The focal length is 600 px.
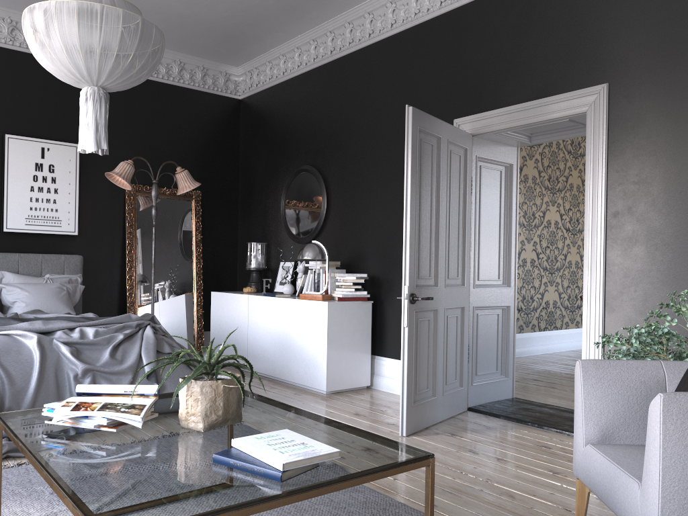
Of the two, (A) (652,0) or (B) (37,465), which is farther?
(A) (652,0)

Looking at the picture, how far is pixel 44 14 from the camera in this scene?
126 inches

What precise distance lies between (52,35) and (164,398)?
6.73 ft

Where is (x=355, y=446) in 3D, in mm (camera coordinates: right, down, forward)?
(41, 623, 2102)

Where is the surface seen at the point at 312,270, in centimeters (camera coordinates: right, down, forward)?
(-34, 1, 637)

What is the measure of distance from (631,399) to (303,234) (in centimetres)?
480

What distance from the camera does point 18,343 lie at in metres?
4.26

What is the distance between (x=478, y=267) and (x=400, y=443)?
336cm

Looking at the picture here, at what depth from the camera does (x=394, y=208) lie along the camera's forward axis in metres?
5.85

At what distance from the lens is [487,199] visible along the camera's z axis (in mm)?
5366

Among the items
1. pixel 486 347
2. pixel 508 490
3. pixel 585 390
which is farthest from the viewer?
pixel 486 347

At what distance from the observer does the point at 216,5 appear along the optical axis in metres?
6.19

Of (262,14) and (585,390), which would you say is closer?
(585,390)

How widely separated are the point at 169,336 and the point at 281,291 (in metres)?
2.23

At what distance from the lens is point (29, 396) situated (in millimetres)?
4031

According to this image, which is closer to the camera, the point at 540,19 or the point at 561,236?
the point at 540,19

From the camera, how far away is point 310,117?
6973mm

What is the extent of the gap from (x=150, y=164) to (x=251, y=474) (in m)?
6.38

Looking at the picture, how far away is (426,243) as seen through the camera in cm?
450

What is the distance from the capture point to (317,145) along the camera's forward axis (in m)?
6.85

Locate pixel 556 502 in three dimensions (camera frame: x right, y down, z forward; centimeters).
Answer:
(111, 121, 310)

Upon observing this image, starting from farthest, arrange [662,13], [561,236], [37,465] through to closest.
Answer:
[561,236] > [662,13] > [37,465]

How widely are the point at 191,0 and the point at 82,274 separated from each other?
3311 millimetres
